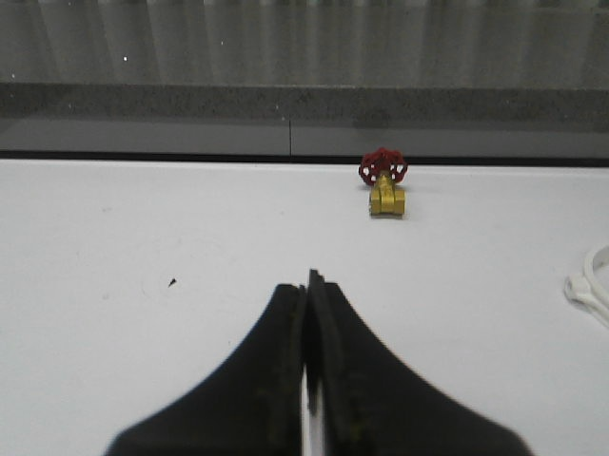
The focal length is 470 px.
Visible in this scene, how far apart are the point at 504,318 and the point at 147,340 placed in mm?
261

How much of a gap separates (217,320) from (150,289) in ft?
0.23

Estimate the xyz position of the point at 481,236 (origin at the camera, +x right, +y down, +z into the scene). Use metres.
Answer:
(0.165, 0.027, 0.439)

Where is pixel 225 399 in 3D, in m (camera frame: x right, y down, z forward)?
(-0.012, 0.028, 0.068)

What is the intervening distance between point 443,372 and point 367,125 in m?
0.32

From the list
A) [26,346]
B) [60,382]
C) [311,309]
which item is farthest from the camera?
[26,346]

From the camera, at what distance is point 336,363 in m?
0.08

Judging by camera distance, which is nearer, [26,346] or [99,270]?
[26,346]

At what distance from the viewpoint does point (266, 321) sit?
0.10 metres

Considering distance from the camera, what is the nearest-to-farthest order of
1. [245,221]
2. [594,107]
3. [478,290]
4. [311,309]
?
1. [311,309]
2. [478,290]
3. [245,221]
4. [594,107]

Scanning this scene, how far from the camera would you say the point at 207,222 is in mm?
469

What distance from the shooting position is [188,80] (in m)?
0.54

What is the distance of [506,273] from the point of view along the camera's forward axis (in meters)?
0.39

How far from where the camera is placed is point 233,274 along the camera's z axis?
1.304 feet

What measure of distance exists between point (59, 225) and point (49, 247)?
0.04m

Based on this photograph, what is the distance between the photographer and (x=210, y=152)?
1.944 ft

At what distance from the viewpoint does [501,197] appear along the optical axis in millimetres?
499

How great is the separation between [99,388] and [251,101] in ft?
1.14

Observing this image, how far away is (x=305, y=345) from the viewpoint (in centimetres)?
11.3

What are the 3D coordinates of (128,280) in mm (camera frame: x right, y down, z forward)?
(-148, 62, 393)

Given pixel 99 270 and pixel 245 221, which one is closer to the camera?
pixel 99 270

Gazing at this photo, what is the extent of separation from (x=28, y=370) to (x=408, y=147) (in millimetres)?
443

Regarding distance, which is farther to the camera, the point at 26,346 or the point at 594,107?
the point at 594,107
